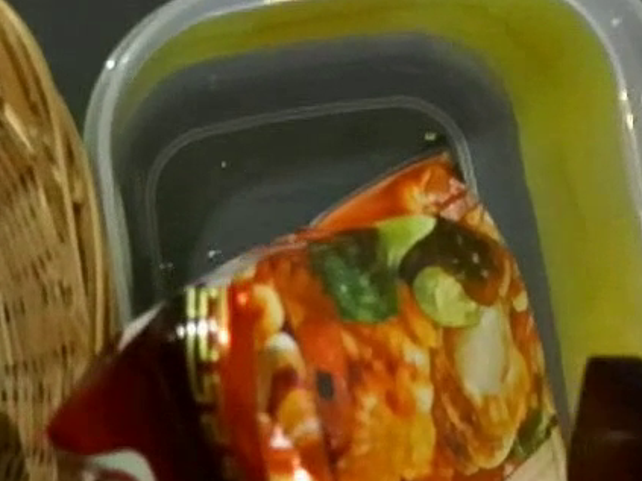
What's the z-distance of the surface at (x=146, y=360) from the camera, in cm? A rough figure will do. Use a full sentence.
From the lens, the surface at (x=146, y=360) is about 17 cm away.

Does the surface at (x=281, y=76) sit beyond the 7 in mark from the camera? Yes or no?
Yes

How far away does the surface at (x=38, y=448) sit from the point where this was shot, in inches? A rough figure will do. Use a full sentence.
In camera coordinates, the surface at (x=38, y=448) has a depth of 9 in.

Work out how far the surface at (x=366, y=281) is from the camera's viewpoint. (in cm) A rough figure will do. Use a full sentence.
In this image, the depth of the surface at (x=366, y=281) is roughly 22 cm.

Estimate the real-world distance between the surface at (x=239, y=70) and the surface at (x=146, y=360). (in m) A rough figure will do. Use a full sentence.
The distance separating the surface at (x=239, y=70) and the surface at (x=146, y=360) is roughly 0.13 m.

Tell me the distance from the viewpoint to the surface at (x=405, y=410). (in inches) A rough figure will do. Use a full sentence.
Along the camera's viewing axis, the surface at (x=405, y=410) is 8 in out.

